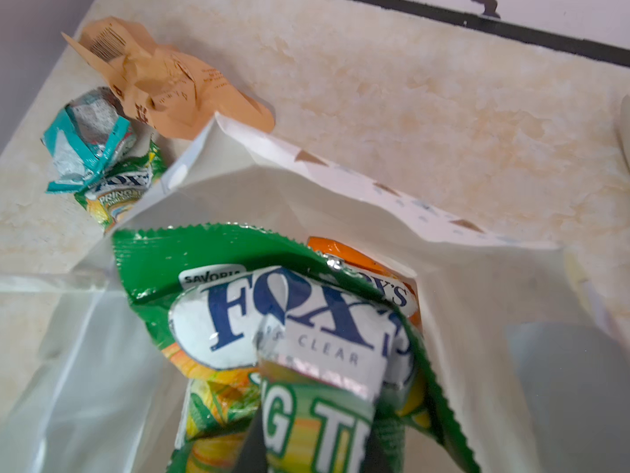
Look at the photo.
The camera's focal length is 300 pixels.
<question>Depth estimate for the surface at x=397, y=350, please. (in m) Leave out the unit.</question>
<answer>0.080</answer>
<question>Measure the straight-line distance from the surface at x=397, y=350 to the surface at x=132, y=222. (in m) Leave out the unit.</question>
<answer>0.092</answer>
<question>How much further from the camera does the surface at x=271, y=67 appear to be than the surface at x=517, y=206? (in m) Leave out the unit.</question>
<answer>0.072</answer>
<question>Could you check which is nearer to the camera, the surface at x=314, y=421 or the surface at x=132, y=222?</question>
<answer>surface at x=314, y=421</answer>
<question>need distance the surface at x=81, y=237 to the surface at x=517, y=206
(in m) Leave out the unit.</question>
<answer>0.543</answer>
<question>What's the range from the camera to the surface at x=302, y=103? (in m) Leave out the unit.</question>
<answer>0.390</answer>
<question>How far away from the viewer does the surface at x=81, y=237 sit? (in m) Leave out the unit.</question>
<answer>0.395</answer>
